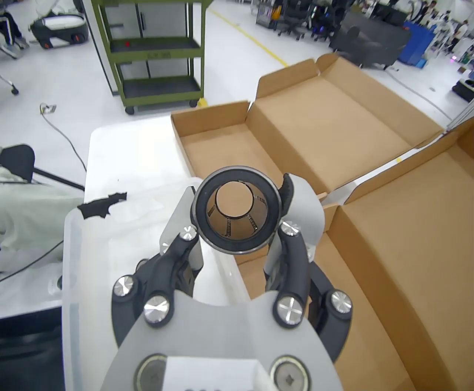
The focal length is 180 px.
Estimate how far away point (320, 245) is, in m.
0.319
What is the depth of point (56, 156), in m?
1.082
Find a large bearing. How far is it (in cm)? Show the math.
Location: (246, 240)
Edges: (224, 252), (248, 166)
Apparent size = √((248 − 224)² + (252 − 166)²) = 89 px
Physical size ≈ 5.0 cm
Depth = focal length × physical size / apparent size = 180 × 5.0 / 89 = 10.1 cm
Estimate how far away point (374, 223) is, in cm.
26.2
